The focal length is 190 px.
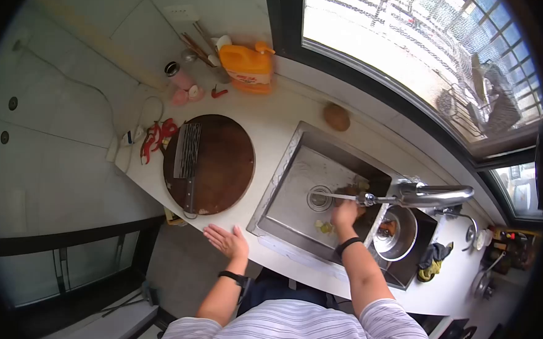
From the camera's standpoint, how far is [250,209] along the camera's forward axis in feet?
2.03

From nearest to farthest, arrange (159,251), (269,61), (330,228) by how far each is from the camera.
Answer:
1. (269,61)
2. (330,228)
3. (159,251)

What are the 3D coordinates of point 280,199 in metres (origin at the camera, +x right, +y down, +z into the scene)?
(0.037, 0.128, 0.796)

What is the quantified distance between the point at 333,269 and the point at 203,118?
703 mm

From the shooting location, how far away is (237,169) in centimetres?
57.6

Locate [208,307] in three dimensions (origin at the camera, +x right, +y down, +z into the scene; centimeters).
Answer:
(-15.1, 34.7, 36.3)

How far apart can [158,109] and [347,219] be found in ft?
2.73

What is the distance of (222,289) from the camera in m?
0.42

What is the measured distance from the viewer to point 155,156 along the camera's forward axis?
651mm

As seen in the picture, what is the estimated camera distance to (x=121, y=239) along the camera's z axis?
1074 millimetres

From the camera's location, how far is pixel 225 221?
0.61m

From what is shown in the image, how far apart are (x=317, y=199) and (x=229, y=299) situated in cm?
54.8

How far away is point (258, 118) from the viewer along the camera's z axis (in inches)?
25.81

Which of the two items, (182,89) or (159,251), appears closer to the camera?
(182,89)

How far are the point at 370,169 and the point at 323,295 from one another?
54.9 cm

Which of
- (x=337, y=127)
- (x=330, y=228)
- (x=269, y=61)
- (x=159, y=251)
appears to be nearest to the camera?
(x=269, y=61)

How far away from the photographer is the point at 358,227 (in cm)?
69.4

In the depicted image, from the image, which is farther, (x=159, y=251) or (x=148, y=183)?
(x=159, y=251)

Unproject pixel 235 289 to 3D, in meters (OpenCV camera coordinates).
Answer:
(-0.096, 0.334, 0.443)

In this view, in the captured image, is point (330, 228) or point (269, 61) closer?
point (269, 61)

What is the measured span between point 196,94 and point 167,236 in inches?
49.32

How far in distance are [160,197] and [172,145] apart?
8.40 inches

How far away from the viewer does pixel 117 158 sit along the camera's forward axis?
647 mm
